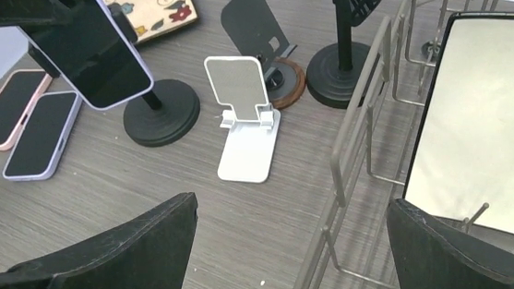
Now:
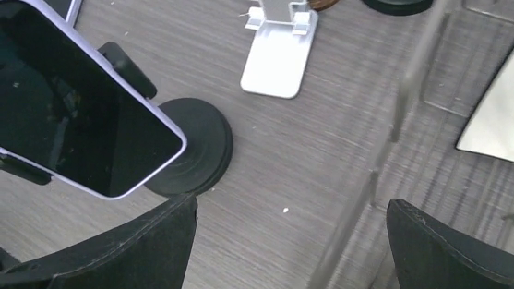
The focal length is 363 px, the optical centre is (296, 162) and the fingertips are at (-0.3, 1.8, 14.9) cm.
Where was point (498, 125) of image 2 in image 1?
[429, 188]
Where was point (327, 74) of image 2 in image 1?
[291, 160]
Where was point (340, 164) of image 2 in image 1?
[308, 236]
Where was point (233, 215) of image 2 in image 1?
out of view
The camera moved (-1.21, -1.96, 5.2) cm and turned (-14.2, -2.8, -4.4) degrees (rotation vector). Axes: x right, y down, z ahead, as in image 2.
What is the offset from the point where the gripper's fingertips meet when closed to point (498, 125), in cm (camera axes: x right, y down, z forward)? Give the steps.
Same point in image 1: (429, 188)
Lens distortion: small
Without the rotation = (429, 188) rotated by (14.2, 2.8, 4.4) degrees = (452, 108)
Disparity in x = 452 − 498 = -46 px
Pixels from centre = 452 − 296 = 156 px
Depth = (focal length × move right − pixels from centre × move ahead) ÷ disparity = (363 × (-1.21) − 156 × 5.2) ÷ (-46) = (-439.23 − 811.2) ÷ (-46) = -1250.43 ÷ (-46) = 27.2 cm
Right of the camera ≈ 15.3 cm
Down from the camera ≈ -2.8 cm
Offset = (right, down, depth) − fingertips = (15.3, -2.8, 27.2) − (-0.3, 1.8, 14.9) = (15.6, -4.6, 12.3) cm
Between the fingers? no
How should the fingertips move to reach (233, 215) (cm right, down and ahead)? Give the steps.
Same point in image 1: out of view, so can't triangulate
Depth by eye ≈ 36.6 cm
Right of the camera = (x − centre x) × depth ÷ focal length = (233 − 296) × 36.6 ÷ 363 = -6.4 cm
Down from the camera = (y − centre y) × depth ÷ focal length = (215 − 162) × 36.6 ÷ 363 = 5.3 cm
Offset = (right, down, depth) − fingertips = (-6.4, 5.3, 36.6) − (-0.3, 1.8, 14.9) = (-6.1, 3.5, 21.7) cm
Between the fingers? no
